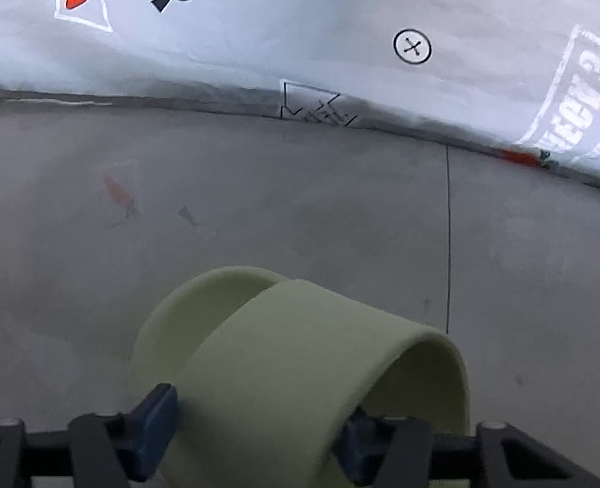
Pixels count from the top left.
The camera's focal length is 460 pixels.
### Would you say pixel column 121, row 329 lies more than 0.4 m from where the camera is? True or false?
false

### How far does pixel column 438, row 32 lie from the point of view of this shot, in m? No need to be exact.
0.32 m

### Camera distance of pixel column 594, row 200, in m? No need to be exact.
0.36 m

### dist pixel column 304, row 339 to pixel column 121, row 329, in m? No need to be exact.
0.15 m

